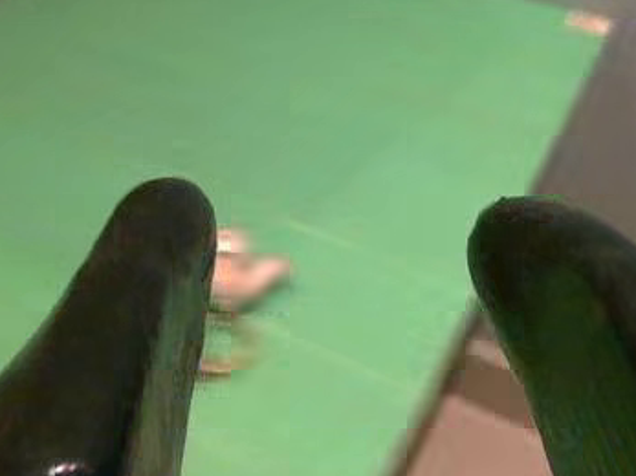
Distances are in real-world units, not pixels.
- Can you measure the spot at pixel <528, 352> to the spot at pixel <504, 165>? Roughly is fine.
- Approximately 32cm
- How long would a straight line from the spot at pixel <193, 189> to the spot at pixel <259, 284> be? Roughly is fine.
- Approximately 22cm
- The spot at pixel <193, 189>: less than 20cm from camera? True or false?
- True
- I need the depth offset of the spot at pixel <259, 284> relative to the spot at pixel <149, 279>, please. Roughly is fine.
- Approximately 25cm
